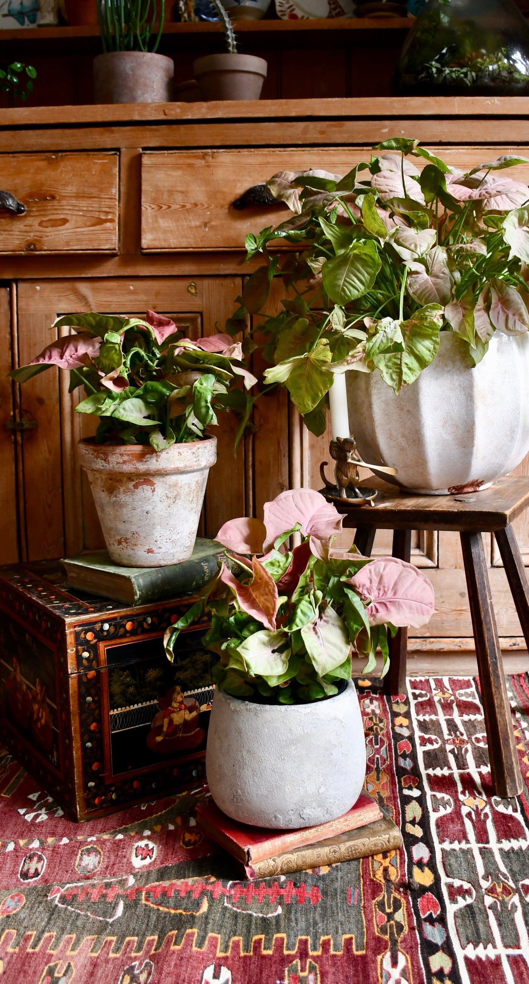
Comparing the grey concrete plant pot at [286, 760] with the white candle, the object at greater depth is the white candle.
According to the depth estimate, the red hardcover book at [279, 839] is 1.14 m from the camera.
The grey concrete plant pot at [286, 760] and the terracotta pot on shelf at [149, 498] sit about 0.34 m from each other.
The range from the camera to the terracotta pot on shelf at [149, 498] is 1.28 m.
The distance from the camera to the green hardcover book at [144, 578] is 1.27 m.
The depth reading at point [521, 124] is 1.48 m.
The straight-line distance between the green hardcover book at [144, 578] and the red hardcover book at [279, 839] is 0.32 m.
